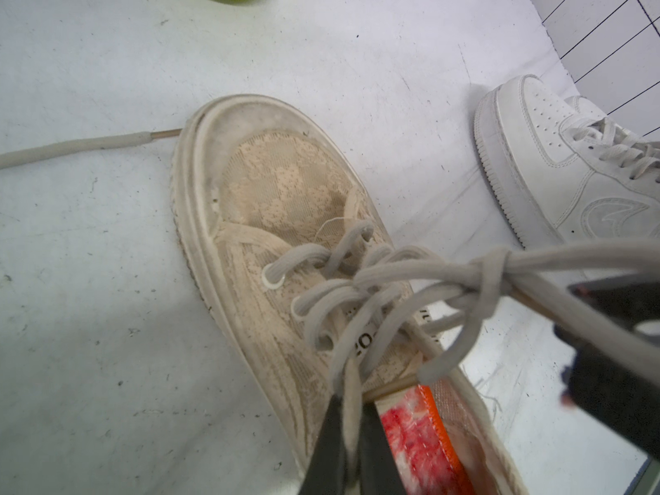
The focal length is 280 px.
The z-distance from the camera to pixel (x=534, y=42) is 0.419 meters.
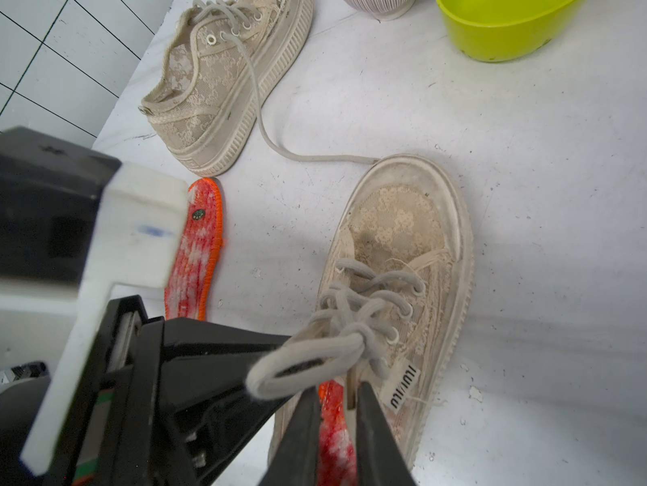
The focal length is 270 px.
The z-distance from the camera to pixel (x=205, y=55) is 0.282 meters.
